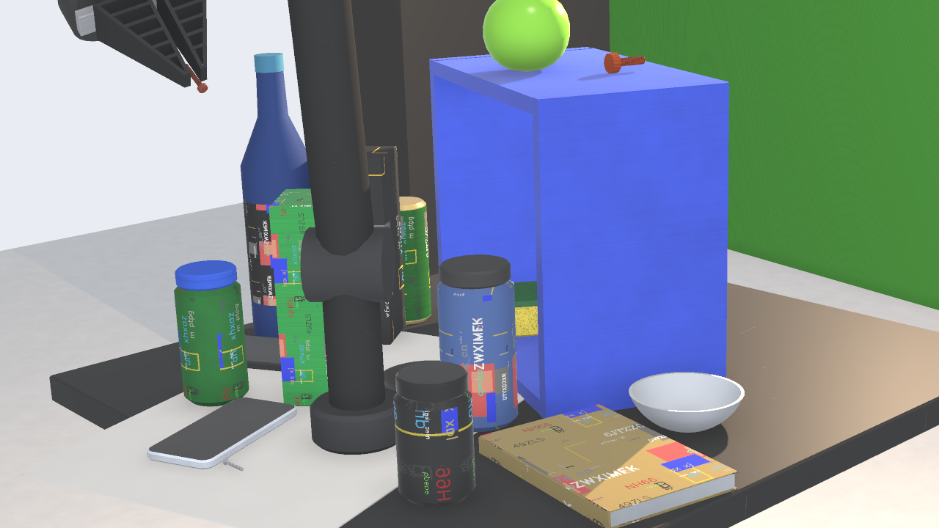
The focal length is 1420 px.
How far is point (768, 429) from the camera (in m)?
1.23
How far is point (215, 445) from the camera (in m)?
1.21
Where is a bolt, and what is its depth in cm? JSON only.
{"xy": [617, 62], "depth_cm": 132.0}
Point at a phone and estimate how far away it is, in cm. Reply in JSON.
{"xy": [221, 433], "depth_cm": 124.1}
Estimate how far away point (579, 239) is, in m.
1.23
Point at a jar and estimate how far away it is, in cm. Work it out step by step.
Pixel: (434, 433)
Edges: (431, 361), (437, 506)
Apparent size = sqrt((437 - 431)**2 + (506 - 361)**2) = 145 px
Actual size ~ 11.1 cm
Distance = focal length * actual size / apparent size = 1420 * 11.1 / 145 = 108.7 cm
